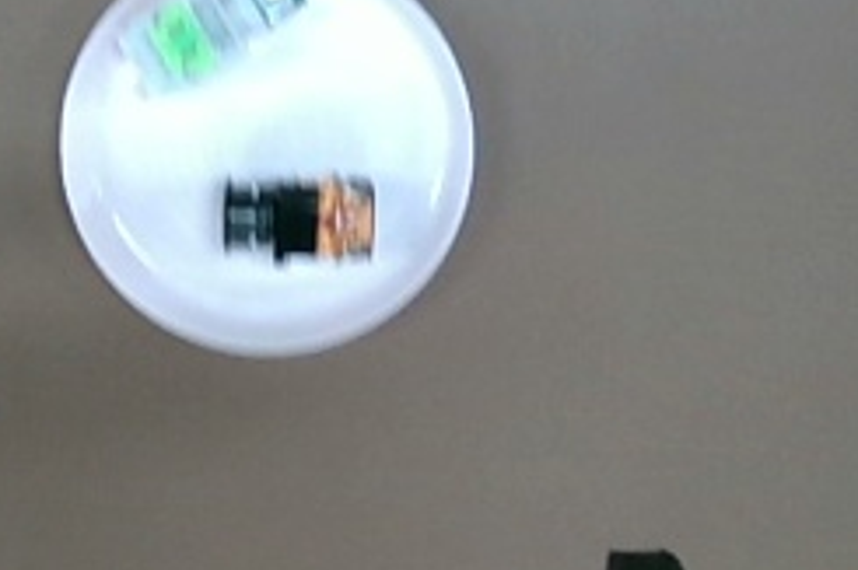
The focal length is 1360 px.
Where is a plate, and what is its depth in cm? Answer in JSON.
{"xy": [351, 85], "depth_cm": 61.3}
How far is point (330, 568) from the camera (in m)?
0.634
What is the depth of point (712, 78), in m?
0.613
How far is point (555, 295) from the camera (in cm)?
62.2
